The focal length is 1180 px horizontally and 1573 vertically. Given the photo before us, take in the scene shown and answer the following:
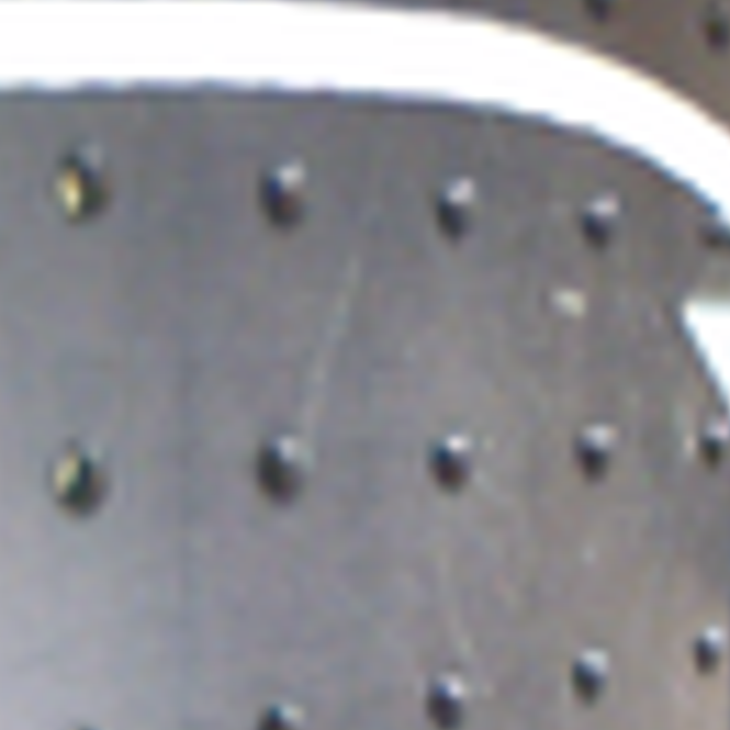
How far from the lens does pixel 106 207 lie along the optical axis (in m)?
0.125

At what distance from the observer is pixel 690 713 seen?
171 millimetres

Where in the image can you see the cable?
(297,61)

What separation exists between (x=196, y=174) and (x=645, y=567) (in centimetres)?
7.9

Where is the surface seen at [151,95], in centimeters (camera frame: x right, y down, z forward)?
(-2.4, -2.2, 12.7)

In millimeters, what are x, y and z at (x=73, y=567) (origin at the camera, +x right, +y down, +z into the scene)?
(-32, 16, 124)

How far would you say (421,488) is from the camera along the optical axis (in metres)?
0.146

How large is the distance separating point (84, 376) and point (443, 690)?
0.057 metres

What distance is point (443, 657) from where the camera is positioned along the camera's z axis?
0.149 meters

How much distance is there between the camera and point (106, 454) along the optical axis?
12.6 cm

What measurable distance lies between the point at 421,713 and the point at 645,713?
39mm

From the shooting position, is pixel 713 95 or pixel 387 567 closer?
pixel 387 567

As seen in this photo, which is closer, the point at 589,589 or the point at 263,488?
the point at 263,488

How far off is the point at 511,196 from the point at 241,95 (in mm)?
39

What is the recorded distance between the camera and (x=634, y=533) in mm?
164

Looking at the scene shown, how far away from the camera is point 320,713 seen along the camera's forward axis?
5.51 inches

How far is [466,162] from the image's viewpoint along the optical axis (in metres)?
0.148
